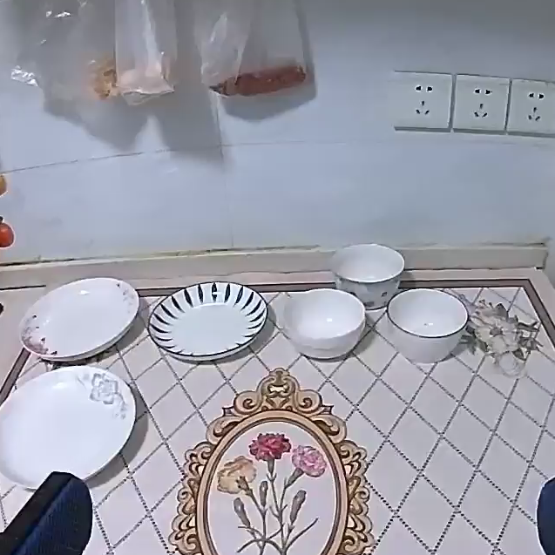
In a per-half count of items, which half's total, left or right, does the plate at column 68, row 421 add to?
left

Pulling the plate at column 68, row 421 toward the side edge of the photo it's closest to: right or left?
left

